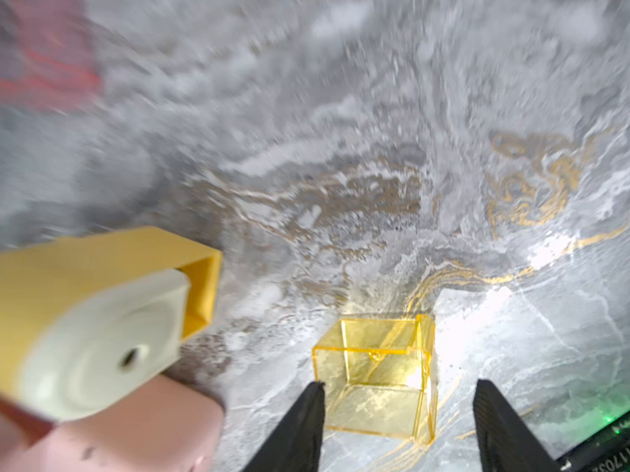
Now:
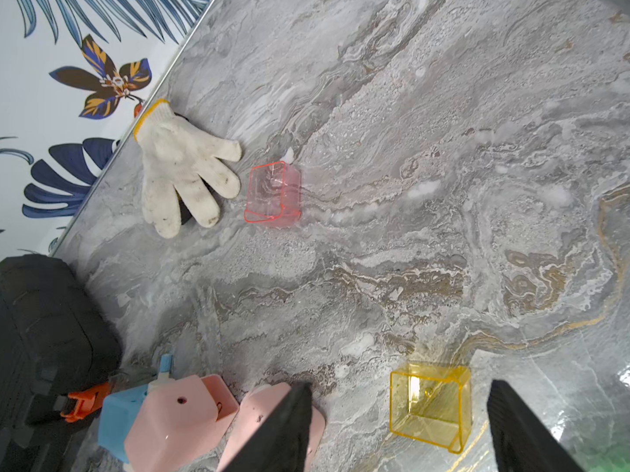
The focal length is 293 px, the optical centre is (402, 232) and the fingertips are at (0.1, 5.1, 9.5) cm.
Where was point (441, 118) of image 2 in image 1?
out of view
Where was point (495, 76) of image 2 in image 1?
out of view
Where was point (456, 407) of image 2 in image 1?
[416, 367]
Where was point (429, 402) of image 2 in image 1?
[376, 365]
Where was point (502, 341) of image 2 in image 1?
[480, 274]
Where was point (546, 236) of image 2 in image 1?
[558, 102]
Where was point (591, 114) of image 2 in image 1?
out of view
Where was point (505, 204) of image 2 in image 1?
[492, 46]
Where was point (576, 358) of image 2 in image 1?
[583, 286]
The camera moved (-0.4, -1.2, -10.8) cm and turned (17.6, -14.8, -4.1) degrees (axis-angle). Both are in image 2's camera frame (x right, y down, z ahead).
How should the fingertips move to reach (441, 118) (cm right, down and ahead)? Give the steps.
Same point in image 1: out of view, so can't triangulate
Depth by eye ≈ 28.4 cm
Right of the camera ≈ 3.8 cm
Down from the camera ≈ -10.3 cm
Offset = (right, down, depth) - fingertips = (3.8, -10.3, 28.4) - (0.1, 5.1, 9.5) = (3.7, -15.4, 18.9) cm
Between the fingers? no
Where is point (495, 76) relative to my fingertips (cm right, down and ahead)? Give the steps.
Same point in image 1: out of view, so can't triangulate
Depth by eye ≈ 26.9 cm
Right of the camera ≈ 8.5 cm
Down from the camera ≈ -13.4 cm
Offset = (right, down, depth) - fingertips = (8.5, -13.4, 26.9) - (0.1, 5.1, 9.5) = (8.4, -18.5, 17.4) cm
Between the fingers? no
